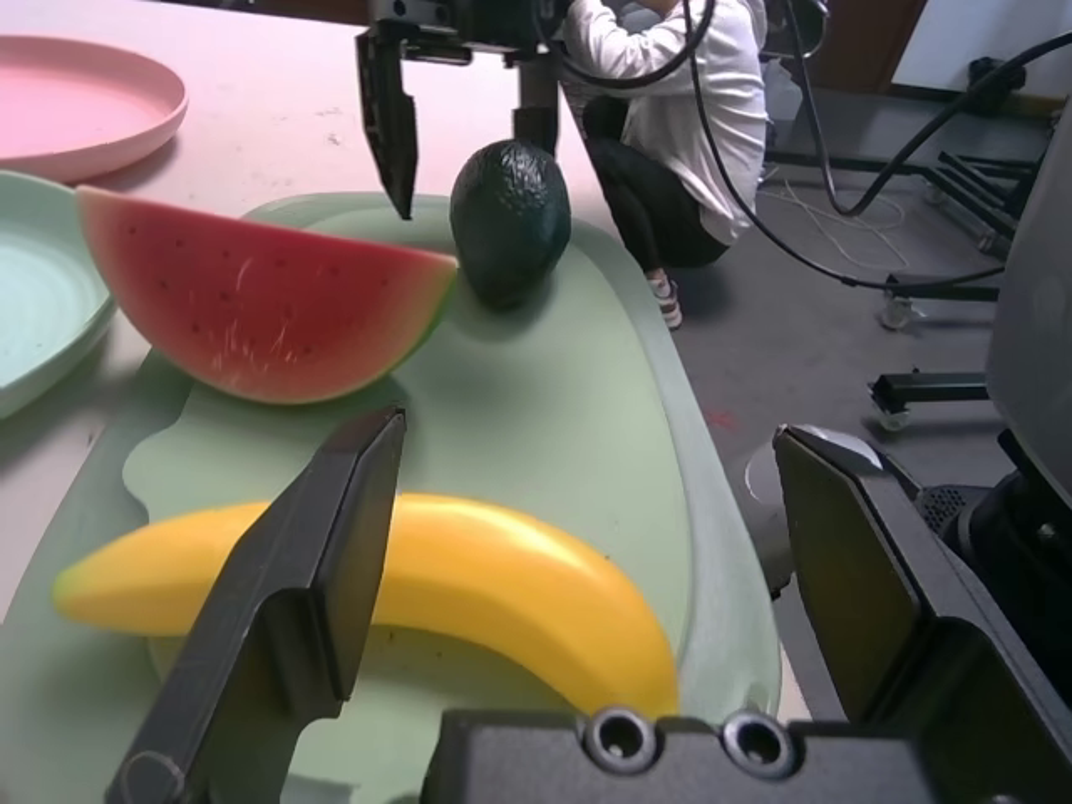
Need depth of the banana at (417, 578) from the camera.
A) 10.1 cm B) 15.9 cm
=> B
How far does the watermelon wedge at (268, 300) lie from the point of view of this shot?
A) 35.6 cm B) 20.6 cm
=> B
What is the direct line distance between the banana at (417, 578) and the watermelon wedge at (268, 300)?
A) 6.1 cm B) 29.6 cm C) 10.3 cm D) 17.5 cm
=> C
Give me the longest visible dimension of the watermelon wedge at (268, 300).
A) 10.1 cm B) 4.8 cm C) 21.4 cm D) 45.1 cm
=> A
